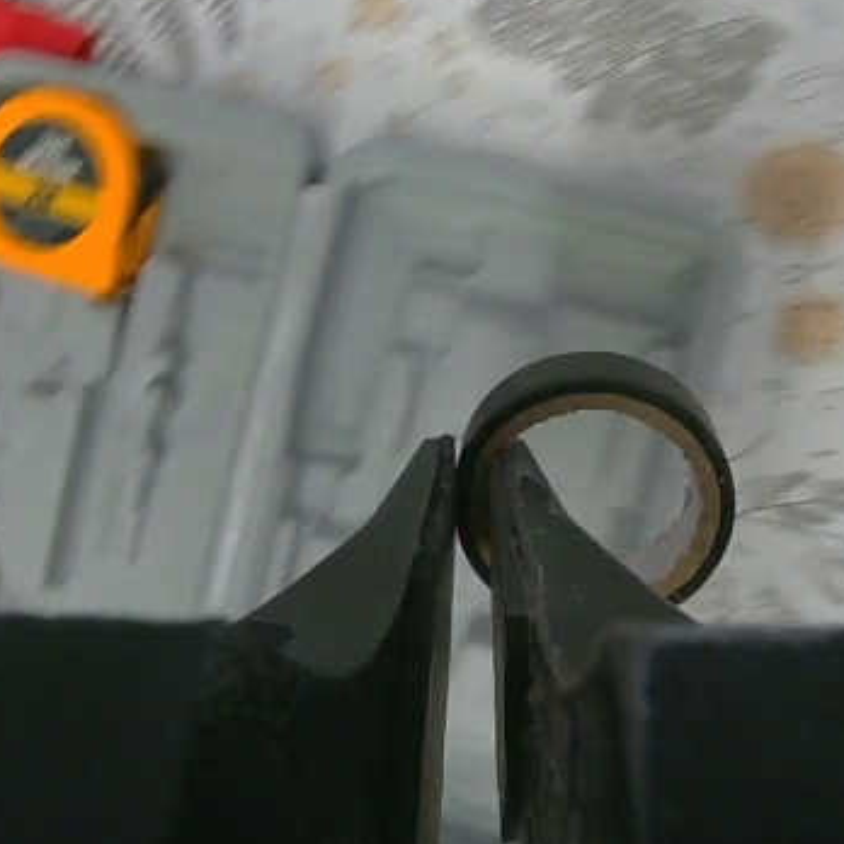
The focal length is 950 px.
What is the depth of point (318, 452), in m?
0.28
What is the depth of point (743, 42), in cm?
27.3
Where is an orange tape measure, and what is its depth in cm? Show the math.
Location: (64, 187)
Opposite edges: (35, 274), (96, 95)
Size in pixels = sqrt((96 - 35)**2 + (274 - 95)**2) = 189 px
Physical size ~ 5.8 cm
Distance from the camera = focal length * physical size / size in pixels = 950 * 5.8 / 189 = 29.2 cm
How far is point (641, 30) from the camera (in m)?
0.28
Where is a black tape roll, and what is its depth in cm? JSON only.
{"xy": [571, 381], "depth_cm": 13.6}
